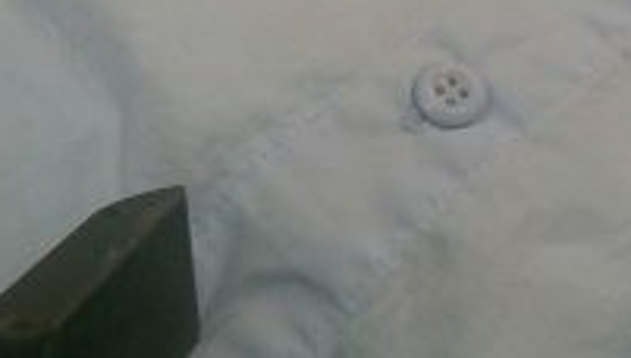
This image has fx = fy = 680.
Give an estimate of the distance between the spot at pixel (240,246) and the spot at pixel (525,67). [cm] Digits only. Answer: 6.1
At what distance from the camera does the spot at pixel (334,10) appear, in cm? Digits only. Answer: 13.6
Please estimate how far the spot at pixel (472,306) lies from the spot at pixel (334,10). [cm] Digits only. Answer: 6.8
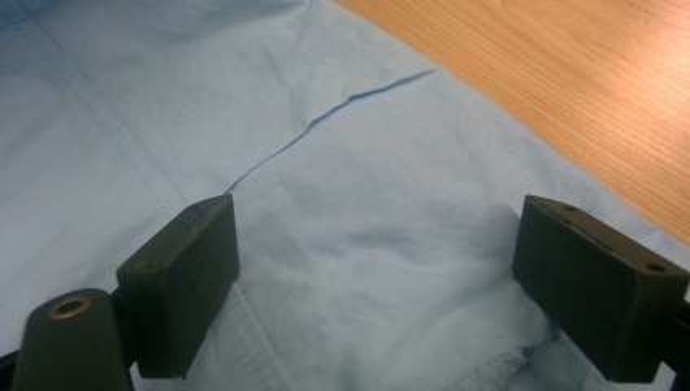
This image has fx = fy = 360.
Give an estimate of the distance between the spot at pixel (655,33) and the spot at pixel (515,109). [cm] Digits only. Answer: 8.1
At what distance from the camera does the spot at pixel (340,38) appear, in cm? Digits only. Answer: 15.1
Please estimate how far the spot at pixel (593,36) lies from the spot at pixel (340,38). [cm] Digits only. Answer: 10.8
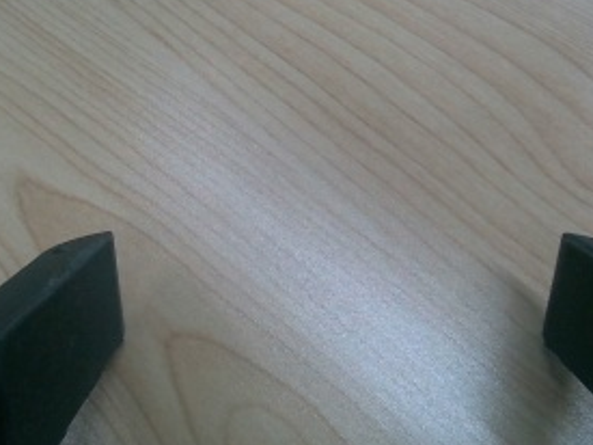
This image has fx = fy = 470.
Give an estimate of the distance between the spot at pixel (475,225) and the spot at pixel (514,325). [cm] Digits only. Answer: 2.4
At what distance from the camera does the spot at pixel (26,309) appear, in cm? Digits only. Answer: 6.1
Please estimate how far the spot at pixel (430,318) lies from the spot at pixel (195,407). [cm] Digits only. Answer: 5.2
